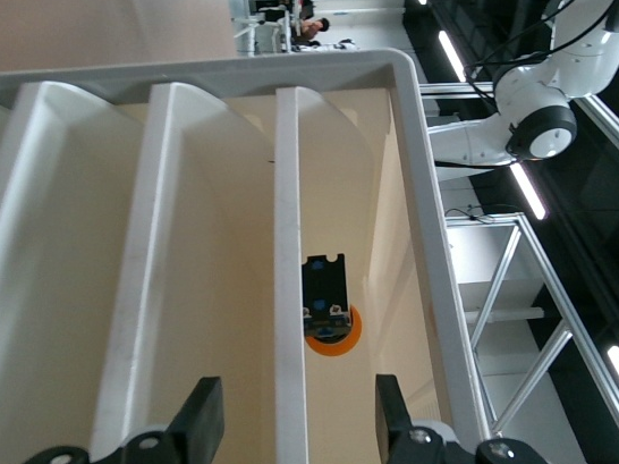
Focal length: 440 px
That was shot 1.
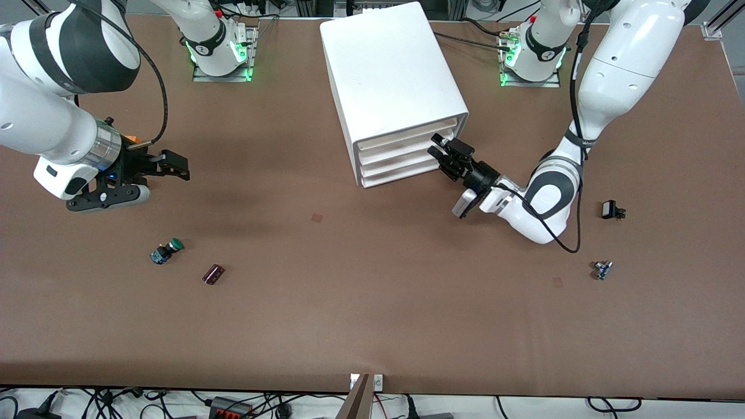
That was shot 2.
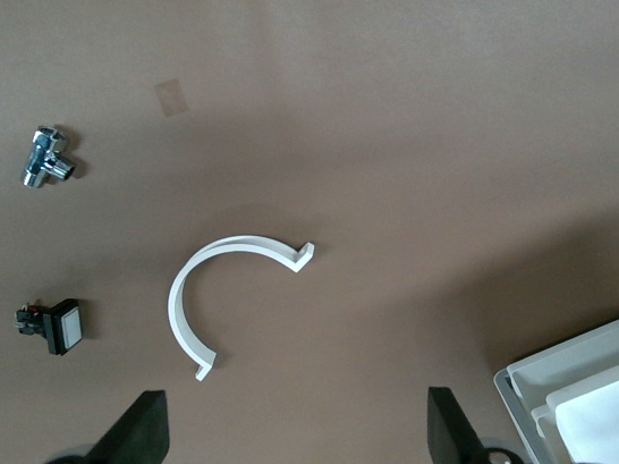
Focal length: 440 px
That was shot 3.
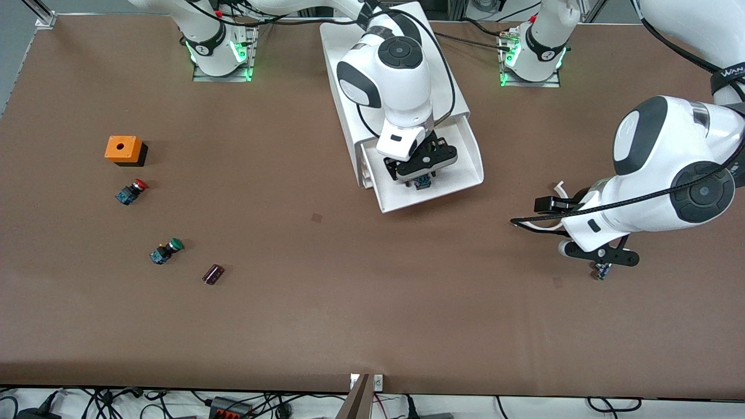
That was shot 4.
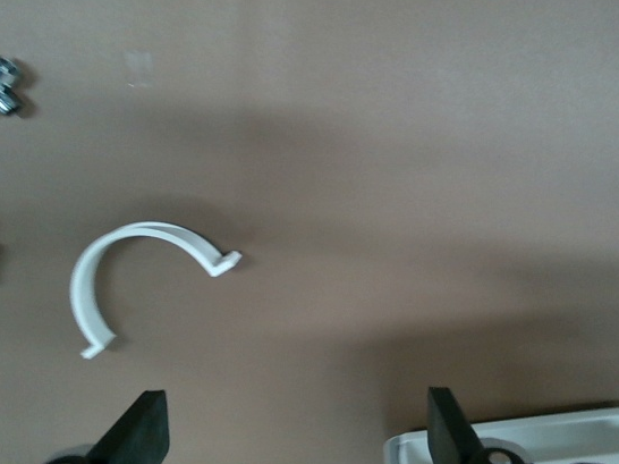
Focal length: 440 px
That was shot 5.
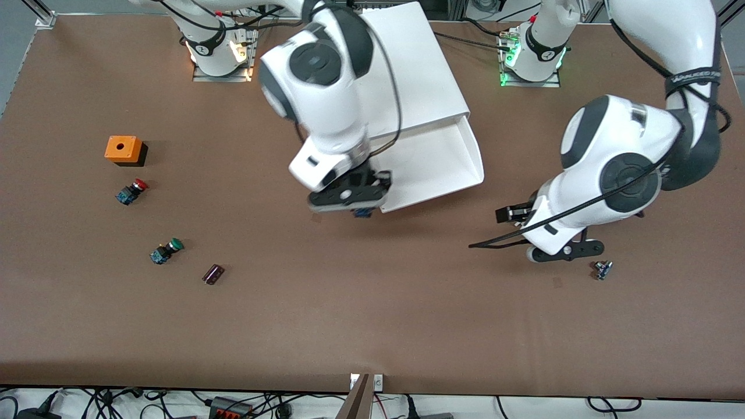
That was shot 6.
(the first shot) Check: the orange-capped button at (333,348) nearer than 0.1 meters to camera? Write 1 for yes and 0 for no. 0
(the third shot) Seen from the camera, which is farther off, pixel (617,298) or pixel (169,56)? pixel (617,298)
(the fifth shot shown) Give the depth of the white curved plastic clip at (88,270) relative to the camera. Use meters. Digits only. 0.448
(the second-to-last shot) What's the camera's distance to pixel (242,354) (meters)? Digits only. 0.473
